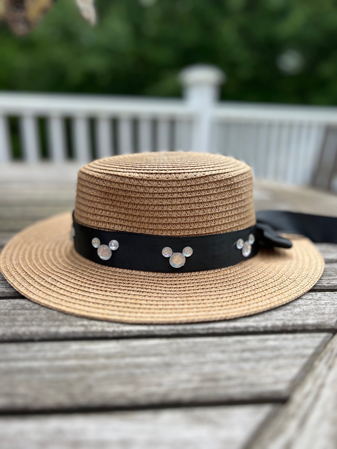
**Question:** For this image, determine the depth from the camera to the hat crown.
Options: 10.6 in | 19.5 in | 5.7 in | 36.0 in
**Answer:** 19.5 in

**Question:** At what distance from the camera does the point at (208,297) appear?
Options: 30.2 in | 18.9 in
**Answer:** 18.9 in

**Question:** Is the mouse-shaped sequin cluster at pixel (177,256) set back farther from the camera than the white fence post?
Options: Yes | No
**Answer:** No

